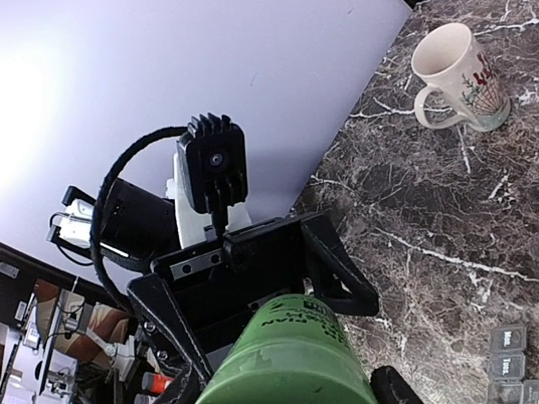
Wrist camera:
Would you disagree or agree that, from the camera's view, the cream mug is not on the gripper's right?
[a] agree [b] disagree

[b] disagree

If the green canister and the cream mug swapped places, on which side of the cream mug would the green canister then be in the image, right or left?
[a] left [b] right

[b] right

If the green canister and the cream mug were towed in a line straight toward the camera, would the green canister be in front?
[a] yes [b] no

[a] yes

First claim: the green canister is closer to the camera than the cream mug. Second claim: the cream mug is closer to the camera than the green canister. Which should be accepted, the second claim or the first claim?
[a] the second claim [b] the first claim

[b] the first claim

